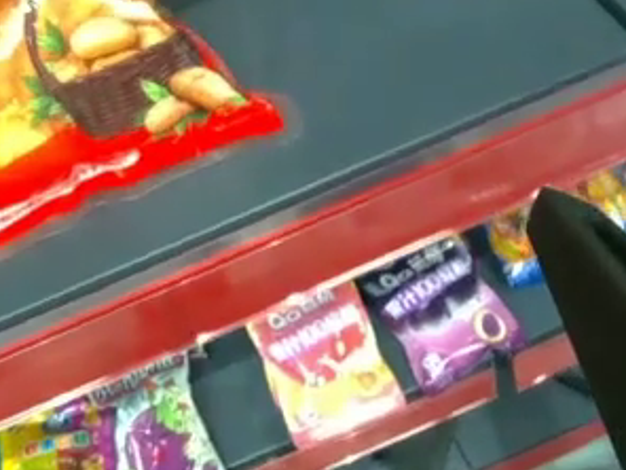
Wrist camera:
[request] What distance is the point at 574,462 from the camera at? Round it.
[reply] Roughly 105 cm.
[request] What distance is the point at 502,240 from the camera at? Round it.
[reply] Roughly 70 cm.
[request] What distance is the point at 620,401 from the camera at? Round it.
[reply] Roughly 11 cm.
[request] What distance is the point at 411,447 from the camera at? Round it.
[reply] Roughly 99 cm.
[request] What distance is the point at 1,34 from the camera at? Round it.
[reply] Roughly 27 cm.
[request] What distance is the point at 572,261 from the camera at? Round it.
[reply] Roughly 12 cm.
